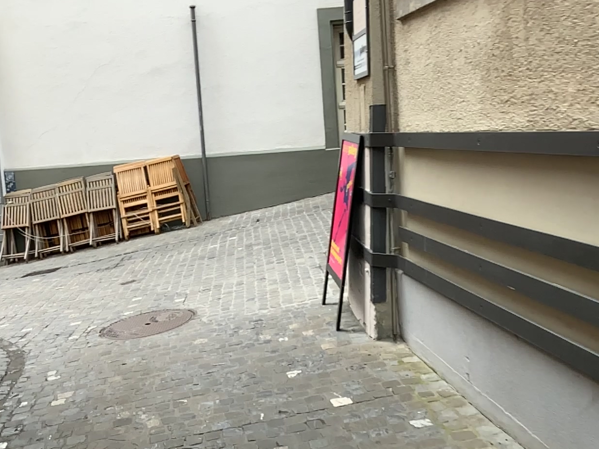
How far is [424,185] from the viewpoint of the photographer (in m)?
4.18

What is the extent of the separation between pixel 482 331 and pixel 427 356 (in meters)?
0.75

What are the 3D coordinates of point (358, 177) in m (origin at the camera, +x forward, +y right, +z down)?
(4.84, 0.36, -0.29)

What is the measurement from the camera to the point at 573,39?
267 centimetres

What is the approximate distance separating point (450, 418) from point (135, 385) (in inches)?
73.1

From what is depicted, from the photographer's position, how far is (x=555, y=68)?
9.18 feet

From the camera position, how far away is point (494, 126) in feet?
10.9

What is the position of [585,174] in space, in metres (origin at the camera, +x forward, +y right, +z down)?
(2.68, 0.96, -0.17)

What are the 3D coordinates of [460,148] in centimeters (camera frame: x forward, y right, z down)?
(368, 75, -35)

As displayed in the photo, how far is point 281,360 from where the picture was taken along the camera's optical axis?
14.9 ft

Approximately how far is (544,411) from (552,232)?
2.24 feet

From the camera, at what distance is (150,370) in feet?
15.3

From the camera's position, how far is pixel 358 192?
485 cm

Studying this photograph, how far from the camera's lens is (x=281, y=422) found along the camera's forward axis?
369 centimetres

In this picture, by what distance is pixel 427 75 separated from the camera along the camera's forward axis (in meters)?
4.07
